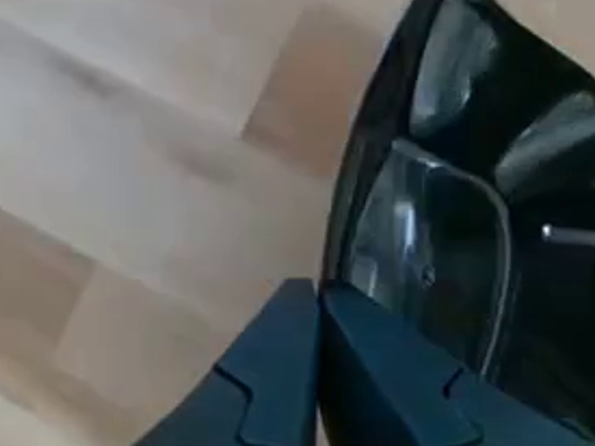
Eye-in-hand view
* **the point at <33, 427> camera depth:** 182 millimeters
* **the point at <33, 427> / the point at <557, 366> distance:** 129 millimeters
* **line length the point at <124, 59> to the point at <580, 273>:** 119 millimeters
